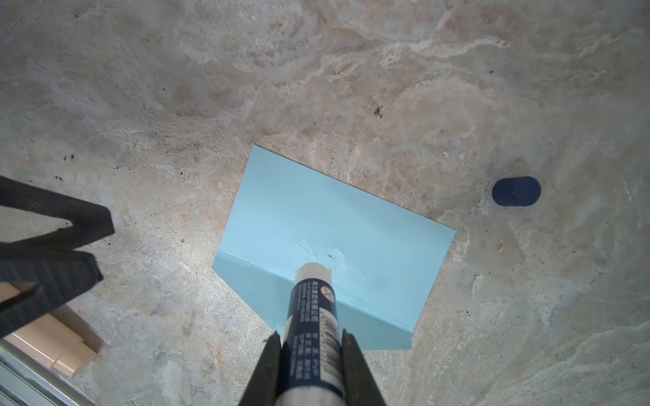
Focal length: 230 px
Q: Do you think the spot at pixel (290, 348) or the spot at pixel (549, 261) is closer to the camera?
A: The spot at pixel (290, 348).
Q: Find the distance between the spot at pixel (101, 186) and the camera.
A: 244mm.
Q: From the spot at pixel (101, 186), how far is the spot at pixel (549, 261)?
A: 470mm.
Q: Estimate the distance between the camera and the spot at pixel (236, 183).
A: 237mm.
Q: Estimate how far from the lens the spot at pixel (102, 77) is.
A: 234mm.
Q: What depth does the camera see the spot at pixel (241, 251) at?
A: 242mm.
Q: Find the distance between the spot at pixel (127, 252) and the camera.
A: 248mm.
